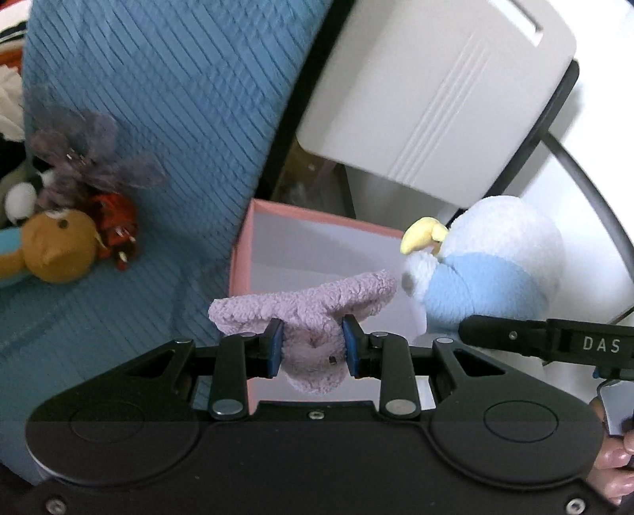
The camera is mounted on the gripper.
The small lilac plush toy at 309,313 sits 5.1 in from the camera.
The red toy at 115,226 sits 12.9 in from the camera.
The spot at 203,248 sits 16.0 in from the camera.
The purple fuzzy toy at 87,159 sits 11.5 in from the camera.
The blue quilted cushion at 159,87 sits 9.9 in from the camera.
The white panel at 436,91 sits 12.4 in from the camera.
